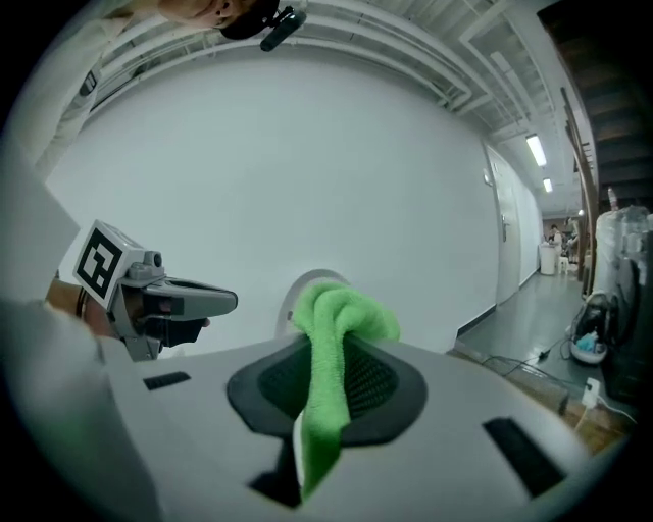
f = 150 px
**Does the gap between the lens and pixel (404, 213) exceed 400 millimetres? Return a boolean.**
True

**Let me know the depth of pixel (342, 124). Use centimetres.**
Pixel (342, 124) appears at a camera distance of 69.7 centimetres.

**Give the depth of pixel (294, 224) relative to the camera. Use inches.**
The distance from the camera to pixel (294, 224) is 25.8 inches.

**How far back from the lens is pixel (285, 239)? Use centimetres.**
Measured from the camera, pixel (285, 239) is 64.8 centimetres away.

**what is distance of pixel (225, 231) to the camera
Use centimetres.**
The distance between the lens and pixel (225, 231) is 58.2 centimetres.

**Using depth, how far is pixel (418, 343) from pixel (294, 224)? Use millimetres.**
The real-world distance between pixel (418, 343) and pixel (294, 224) is approximately 1060 millimetres.

